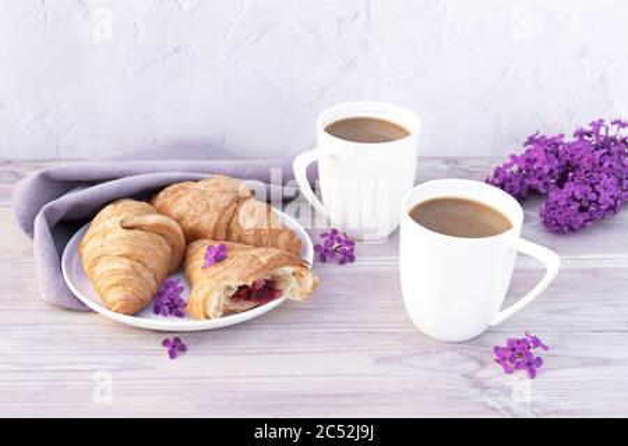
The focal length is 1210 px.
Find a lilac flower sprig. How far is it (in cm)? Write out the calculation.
Pixel: (519, 354)
Opposite edges: (496, 358), (549, 349)
Size in the image = sqrt((549 - 496)^2 + (358 - 349)^2) = 54 px
Real size ≈ 3.9 cm
Depth = focal length * real size / size in the image = 1210 * 3.9 / 54 = 87.4 cm
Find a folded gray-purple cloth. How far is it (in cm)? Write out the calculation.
Pixel: (94, 191)
Opposite edges: (24, 230), (283, 160)
Size in the image = sqrt((283 - 24)^2 + (230 - 160)^2) = 268 px
Real size ≈ 22.6 cm
Depth = focal length * real size / size in the image = 1210 * 22.6 / 268 = 102.0 cm
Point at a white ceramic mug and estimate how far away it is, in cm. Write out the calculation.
Pixel: (464, 265)
Opposite edges: (450, 340), (479, 181)
Size in the image = sqrt((479 - 450)^2 + (340 - 181)^2) = 162 px
Real size ≈ 11.5 cm
Depth = focal length * real size / size in the image = 1210 * 11.5 / 162 = 85.9 cm
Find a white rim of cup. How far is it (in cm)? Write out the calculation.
Pixel: (464, 239)
Opposite edges: (402, 201), (522, 219)
Size in the image = sqrt((522 - 402)^2 + (219 - 201)^2) = 121 px
Real size ≈ 8.5 cm
Depth = focal length * real size / size in the image = 1210 * 8.5 / 121 = 85.0 cm
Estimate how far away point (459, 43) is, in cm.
111.9
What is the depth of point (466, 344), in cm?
89.1
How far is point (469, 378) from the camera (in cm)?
85.6
